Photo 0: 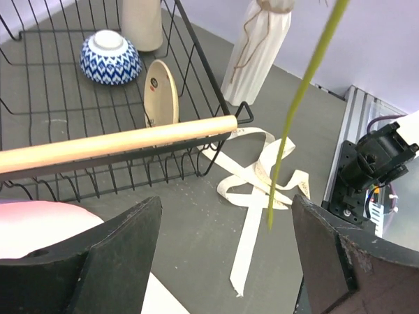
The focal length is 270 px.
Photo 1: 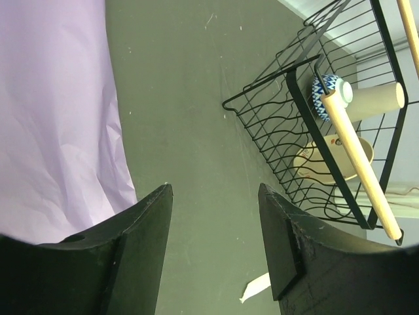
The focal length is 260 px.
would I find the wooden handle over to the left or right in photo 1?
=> Right
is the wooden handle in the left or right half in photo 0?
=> Left
